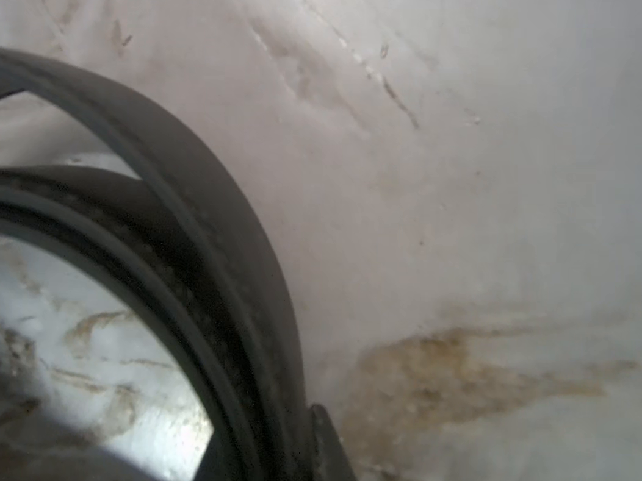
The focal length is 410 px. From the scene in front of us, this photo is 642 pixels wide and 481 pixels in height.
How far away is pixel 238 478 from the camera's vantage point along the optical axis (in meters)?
0.07

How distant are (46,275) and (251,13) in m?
0.09

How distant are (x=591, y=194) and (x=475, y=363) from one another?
0.04 meters

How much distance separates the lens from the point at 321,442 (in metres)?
0.07

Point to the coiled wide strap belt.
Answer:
(205, 214)

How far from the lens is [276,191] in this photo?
0.10 metres

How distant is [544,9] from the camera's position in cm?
9.0

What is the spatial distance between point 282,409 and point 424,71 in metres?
0.07

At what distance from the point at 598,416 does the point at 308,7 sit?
0.11 metres

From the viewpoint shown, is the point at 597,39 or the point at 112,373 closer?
the point at 597,39

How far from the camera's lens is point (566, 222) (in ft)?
0.31

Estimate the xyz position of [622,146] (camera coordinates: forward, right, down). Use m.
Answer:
(0.092, 0.062, -0.019)

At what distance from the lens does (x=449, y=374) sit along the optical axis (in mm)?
101

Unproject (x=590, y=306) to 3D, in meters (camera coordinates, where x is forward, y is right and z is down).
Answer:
(0.096, 0.056, 0.012)

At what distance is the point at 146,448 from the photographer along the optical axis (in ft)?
0.37

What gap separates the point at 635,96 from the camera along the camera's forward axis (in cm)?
9.0
